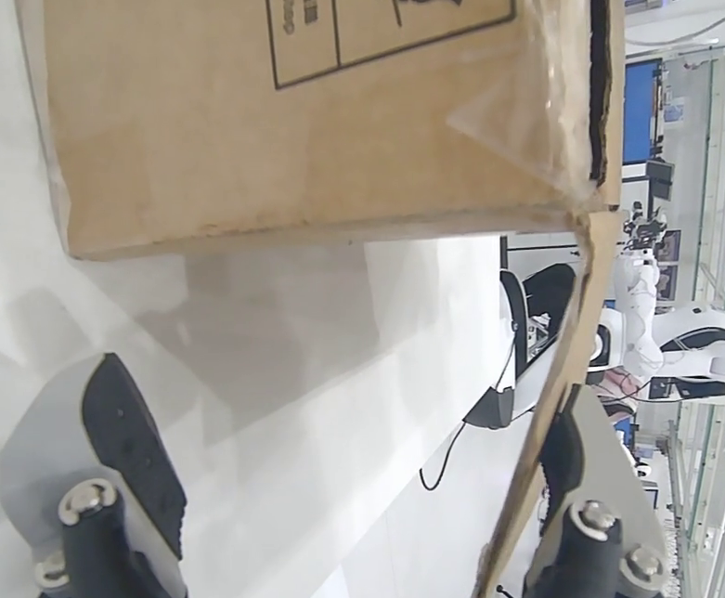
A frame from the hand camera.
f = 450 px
The depth of the spot at pixel 196,429 is 8 inches.
The spot at pixel 398,435 is at a depth of 16 inches.
Measured from the camera, the spot at pixel 130,192 is 5 inches away.
The camera is separated from the spot at pixel 425,343 by 18 inches.
From the lens, the spot at pixel 6,222 is about 5 inches away.
